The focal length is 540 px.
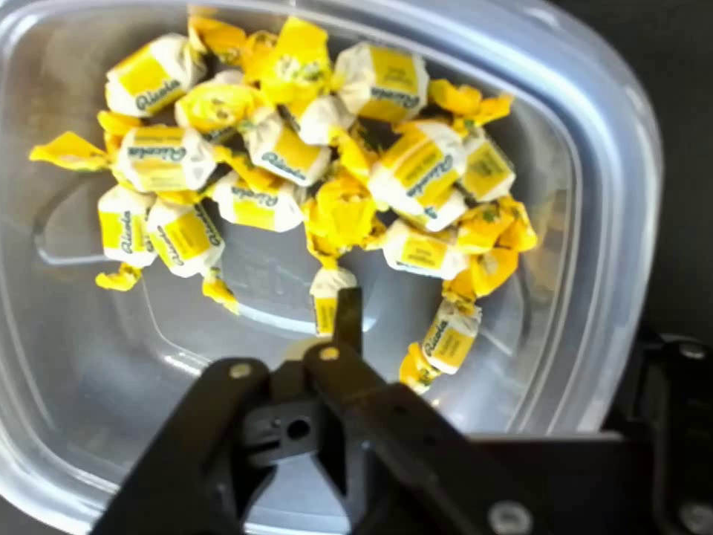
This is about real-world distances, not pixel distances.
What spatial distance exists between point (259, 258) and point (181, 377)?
0.185ft

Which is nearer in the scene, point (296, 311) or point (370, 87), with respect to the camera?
point (370, 87)

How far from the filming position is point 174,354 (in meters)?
0.199

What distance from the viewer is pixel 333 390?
10.6cm

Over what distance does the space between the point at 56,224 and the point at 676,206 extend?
183mm

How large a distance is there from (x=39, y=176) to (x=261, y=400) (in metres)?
0.093

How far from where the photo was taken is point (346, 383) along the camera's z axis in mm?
108

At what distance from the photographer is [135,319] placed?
0.194m

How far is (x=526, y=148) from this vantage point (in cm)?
14.6

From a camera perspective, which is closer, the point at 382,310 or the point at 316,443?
the point at 316,443

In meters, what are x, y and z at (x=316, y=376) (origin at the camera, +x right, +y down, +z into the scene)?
(-0.008, 0.023, 0.114)

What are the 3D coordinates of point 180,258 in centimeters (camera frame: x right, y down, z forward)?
(-5.4, -0.3, 16.9)

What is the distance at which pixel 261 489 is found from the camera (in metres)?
0.115

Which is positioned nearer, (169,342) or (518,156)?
(518,156)

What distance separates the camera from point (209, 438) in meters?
0.094

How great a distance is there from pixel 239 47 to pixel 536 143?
0.266 feet

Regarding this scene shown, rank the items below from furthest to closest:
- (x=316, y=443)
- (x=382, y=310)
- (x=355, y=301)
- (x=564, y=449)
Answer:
(x=382, y=310) → (x=355, y=301) → (x=316, y=443) → (x=564, y=449)

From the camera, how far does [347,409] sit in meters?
0.097

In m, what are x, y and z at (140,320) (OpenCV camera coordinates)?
(-0.076, 0.019, 0.195)

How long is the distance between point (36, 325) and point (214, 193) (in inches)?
2.58

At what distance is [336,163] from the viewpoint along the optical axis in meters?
0.154

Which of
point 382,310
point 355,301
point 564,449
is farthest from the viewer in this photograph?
point 382,310
